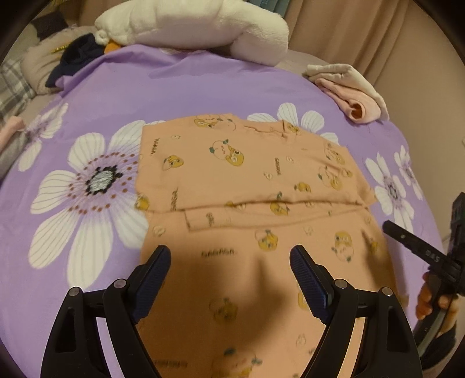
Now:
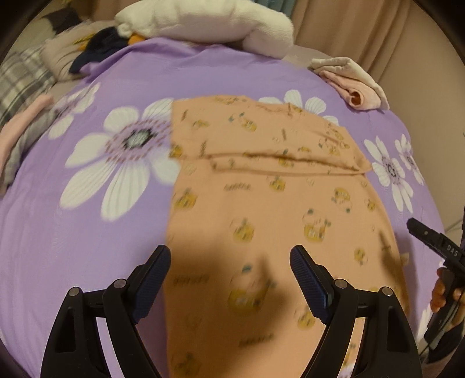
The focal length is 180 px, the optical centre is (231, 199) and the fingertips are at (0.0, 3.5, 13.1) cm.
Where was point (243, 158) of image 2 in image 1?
[225, 209]
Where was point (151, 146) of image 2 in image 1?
[115, 192]
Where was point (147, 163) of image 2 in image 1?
[111, 217]
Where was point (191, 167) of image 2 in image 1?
[159, 226]
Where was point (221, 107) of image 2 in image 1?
[201, 133]
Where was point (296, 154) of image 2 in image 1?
[293, 197]
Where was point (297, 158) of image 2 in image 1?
[293, 201]
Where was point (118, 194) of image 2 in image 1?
[82, 259]
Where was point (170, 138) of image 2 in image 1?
[136, 182]
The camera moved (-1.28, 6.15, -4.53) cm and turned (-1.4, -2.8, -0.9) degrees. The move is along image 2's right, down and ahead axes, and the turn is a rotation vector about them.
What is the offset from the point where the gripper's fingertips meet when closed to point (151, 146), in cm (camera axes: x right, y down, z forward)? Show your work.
Same point in image 1: (115, 192)
Lens distortion: too large to triangulate
Depth ≈ 23.0 cm
Right of the camera ≈ -11.5 cm
Down from the camera ≈ -7.5 cm
From the fingertips = (right, down, depth) - fingertips = (-11.5, -7.5, 23.0) - (0.0, 3.5, 13.1) = (-11.5, -11.0, 9.9) cm
Between the fingers? no
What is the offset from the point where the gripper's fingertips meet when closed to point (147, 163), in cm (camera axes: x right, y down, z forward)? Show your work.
Same point in image 1: (111, 217)
Lens distortion: too large to triangulate
Depth ≈ 21.4 cm
Right of the camera ≈ -11.0 cm
Down from the camera ≈ -4.8 cm
From the fingertips = (right, down, depth) - fingertips = (-11.0, -4.8, 21.4) - (0.0, 3.5, 13.1) = (-11.0, -8.3, 8.3) cm
Between the fingers? no
